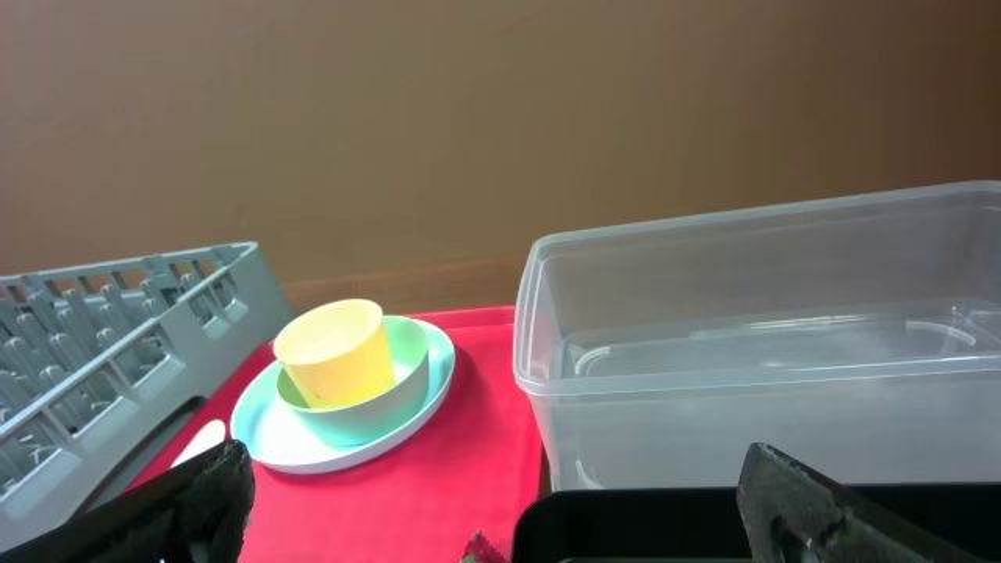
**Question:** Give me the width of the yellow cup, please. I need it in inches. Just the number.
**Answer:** 2.6

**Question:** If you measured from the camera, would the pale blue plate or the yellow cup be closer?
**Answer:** yellow cup

